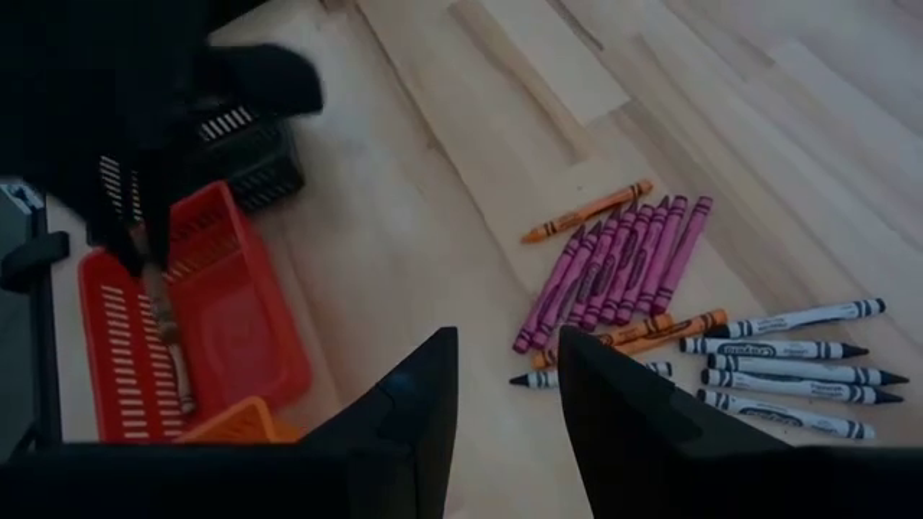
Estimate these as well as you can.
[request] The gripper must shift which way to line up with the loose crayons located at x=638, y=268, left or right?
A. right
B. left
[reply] A. right
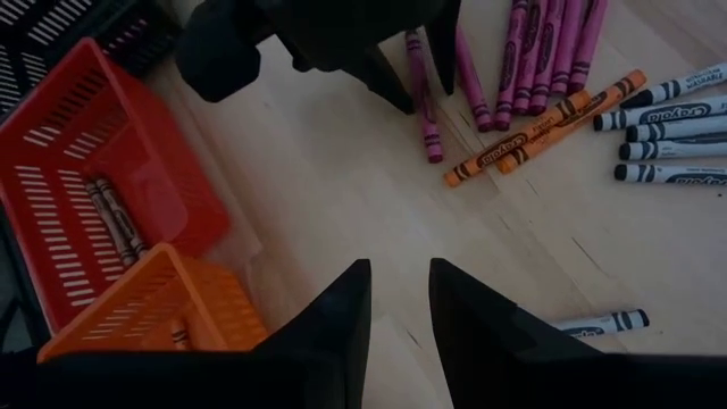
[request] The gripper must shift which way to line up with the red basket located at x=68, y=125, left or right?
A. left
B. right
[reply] A. left
